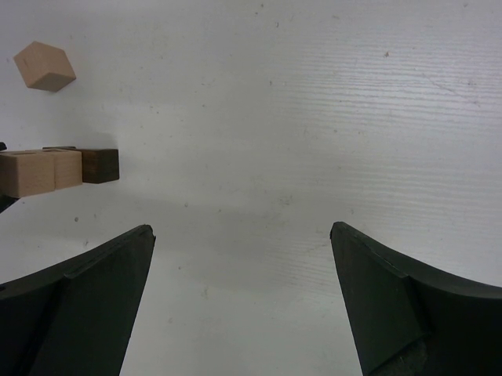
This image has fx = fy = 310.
1. is the tan cube near (x=44, y=66) on the gripper's right side
Format: JSON
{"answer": false}
2. what's the side-to-side gap from the fingers to the tan block near (x=27, y=171)
(Unit: centimeters) Format: JSON Positive means left.
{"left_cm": 15.8}
3. How far is it, along the gripper's heading, from the fingertips to the tan cube near (x=44, y=66), in centimeters? Format: JSON
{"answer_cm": 17.1}
